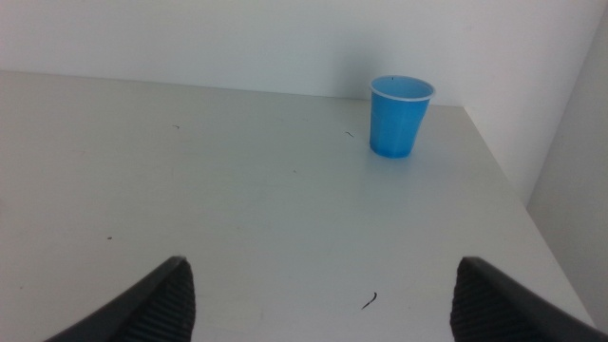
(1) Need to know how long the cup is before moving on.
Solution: 93 mm
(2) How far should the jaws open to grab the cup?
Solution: 55 mm
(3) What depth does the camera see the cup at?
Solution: 452 mm
